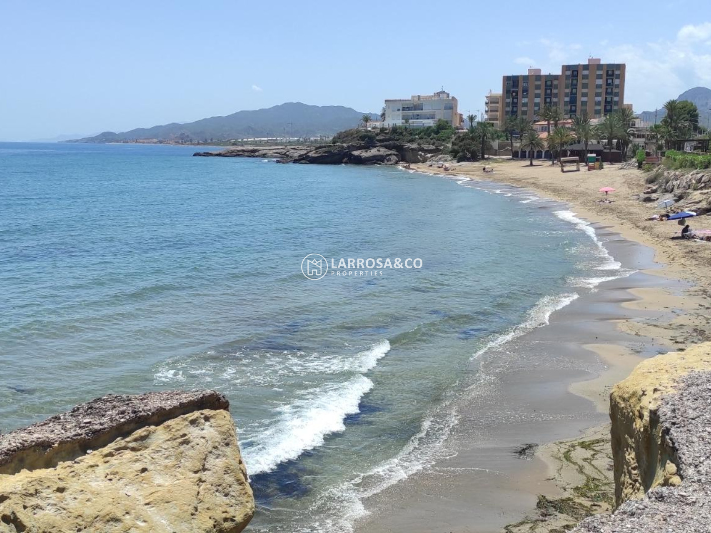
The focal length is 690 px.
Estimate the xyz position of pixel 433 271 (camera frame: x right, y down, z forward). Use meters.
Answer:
(3.50, 0.23, 30.86)

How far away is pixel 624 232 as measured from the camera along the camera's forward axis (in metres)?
39.9

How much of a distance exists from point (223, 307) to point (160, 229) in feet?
71.8

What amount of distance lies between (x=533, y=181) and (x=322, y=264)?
168 ft

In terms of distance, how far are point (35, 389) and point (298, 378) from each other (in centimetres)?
616

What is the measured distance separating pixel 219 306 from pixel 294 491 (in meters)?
13.3

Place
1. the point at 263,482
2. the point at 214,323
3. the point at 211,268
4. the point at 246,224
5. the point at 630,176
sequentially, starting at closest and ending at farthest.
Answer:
the point at 263,482 < the point at 214,323 < the point at 211,268 < the point at 246,224 < the point at 630,176

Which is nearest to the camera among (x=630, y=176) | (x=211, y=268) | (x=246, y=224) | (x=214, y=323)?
(x=214, y=323)

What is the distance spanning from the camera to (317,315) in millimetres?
23341

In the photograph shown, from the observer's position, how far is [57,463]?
769 cm

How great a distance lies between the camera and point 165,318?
890 inches

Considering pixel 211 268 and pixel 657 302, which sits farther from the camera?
pixel 211 268

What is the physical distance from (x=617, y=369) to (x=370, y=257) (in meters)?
18.5

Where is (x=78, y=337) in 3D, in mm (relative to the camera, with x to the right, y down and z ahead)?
(-8138, 2090, 20421)

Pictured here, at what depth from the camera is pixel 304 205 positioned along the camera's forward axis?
6105 centimetres

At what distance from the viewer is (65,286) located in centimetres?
2687

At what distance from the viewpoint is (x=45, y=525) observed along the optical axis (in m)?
6.95

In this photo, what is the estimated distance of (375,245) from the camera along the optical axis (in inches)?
1528

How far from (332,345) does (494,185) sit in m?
61.9

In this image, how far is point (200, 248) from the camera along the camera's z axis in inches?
1446

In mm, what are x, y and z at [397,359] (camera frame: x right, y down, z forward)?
(1131, 2516, 18756)

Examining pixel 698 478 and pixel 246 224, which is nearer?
pixel 698 478

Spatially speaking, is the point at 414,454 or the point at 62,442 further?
the point at 414,454
